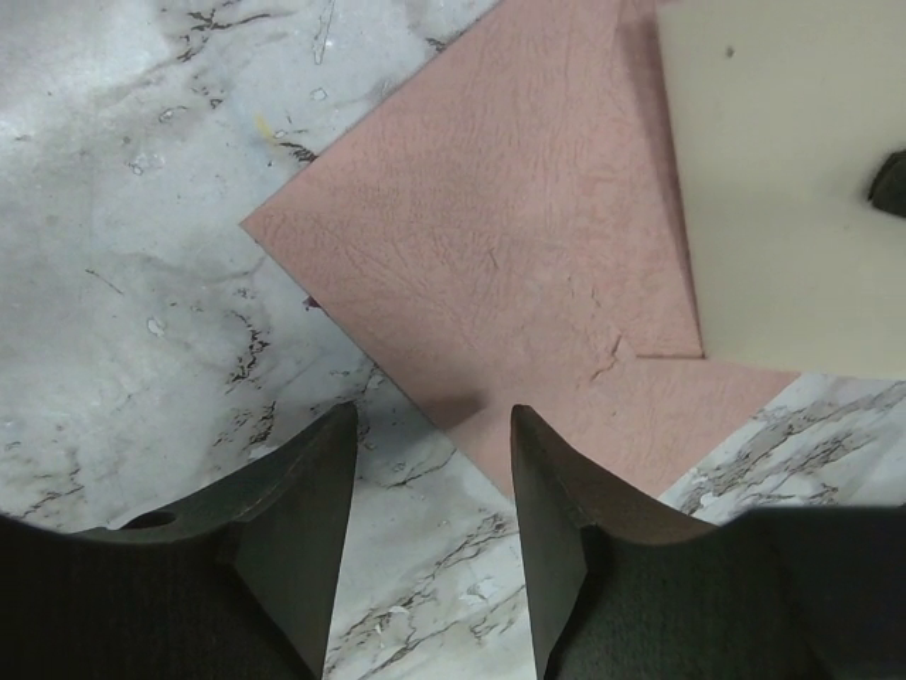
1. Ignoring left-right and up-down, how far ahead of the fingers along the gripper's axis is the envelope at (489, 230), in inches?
I'd say 1.3 inches.
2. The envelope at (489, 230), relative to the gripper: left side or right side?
Going by the photo, right.
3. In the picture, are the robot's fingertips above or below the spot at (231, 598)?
The robot's fingertips appear above the spot at (231, 598) in the picture.
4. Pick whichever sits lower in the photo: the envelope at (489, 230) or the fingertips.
In the photo, the fingertips appear lower than the envelope at (489, 230).
